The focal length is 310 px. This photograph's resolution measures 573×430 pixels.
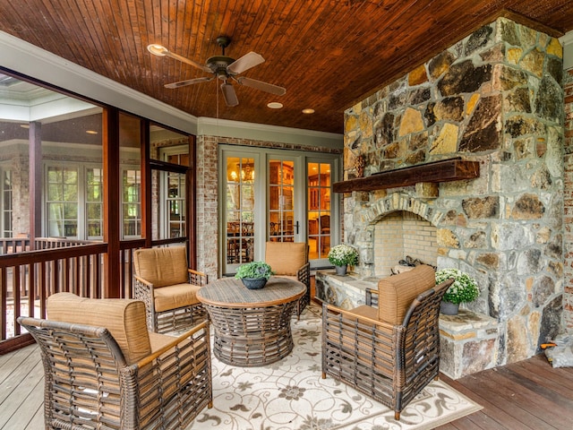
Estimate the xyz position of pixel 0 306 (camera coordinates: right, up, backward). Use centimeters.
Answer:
(-266, -85, -289)

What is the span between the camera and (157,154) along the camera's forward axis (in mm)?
5348

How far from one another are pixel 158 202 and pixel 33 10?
3147mm

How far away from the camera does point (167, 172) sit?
516cm

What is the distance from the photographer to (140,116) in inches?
167

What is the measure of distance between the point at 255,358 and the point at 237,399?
0.48 m

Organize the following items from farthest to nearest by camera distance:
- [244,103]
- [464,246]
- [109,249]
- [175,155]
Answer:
[175,155], [244,103], [109,249], [464,246]

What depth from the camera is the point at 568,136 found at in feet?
9.43

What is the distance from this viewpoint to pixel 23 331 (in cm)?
308

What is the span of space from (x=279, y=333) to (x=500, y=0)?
3160 millimetres

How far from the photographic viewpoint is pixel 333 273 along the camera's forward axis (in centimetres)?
443

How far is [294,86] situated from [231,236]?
9.32 feet

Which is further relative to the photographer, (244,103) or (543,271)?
(244,103)

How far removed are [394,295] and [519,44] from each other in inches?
96.0

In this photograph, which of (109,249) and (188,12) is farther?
(109,249)

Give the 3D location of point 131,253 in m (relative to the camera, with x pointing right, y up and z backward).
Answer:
(-2.07, -0.51, -4.14)

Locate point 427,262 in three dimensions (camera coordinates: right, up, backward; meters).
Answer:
(1.74, -0.59, -3.83)

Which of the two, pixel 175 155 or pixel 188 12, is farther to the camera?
pixel 175 155

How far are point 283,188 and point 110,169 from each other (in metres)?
3.03

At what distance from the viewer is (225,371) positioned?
2555 millimetres

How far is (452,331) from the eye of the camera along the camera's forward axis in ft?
7.94

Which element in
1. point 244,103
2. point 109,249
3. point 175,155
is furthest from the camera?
point 175,155

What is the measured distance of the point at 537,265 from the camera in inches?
109
